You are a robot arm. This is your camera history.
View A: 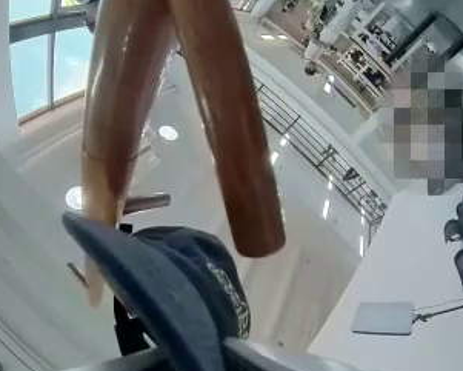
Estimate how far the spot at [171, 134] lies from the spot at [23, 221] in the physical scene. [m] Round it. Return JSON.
{"result_m": 5.7}
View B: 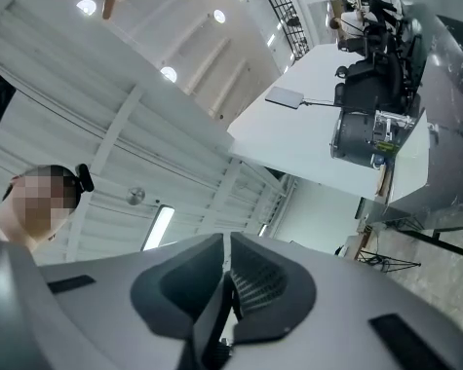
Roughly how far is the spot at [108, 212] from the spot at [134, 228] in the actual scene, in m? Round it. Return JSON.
{"result_m": 0.5}
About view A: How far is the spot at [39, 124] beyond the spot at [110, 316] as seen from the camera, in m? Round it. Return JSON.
{"result_m": 2.9}
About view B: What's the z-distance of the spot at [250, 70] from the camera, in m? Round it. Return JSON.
{"result_m": 6.1}
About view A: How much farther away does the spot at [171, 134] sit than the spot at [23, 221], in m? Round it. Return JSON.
{"result_m": 5.4}
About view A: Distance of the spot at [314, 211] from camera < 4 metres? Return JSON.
{"result": false}
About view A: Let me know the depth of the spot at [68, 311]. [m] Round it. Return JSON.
{"result_m": 1.3}
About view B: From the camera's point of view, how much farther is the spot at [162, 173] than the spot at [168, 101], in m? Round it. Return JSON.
{"result_m": 0.5}
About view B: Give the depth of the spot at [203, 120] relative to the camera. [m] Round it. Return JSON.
{"result_m": 1.8}
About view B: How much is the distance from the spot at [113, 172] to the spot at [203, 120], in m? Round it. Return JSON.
{"result_m": 1.3}
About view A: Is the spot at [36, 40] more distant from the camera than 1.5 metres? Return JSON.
{"result": true}
